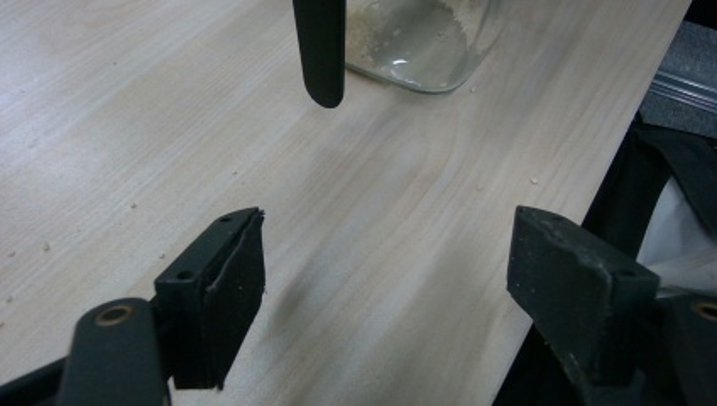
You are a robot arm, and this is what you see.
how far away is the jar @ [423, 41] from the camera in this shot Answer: It's roughly 0.171 m from the lens.
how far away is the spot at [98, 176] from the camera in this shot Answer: It's roughly 0.145 m from the lens.
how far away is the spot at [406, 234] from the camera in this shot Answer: It's roughly 0.127 m from the lens.
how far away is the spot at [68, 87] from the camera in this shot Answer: It's roughly 0.171 m from the lens.
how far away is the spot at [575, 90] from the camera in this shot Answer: It's roughly 0.155 m from the lens.
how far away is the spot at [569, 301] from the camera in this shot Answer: It's roughly 0.071 m from the lens.
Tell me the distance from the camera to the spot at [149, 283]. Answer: Somewhere near 0.123 m.
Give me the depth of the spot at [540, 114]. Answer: 0.150 m from the camera.
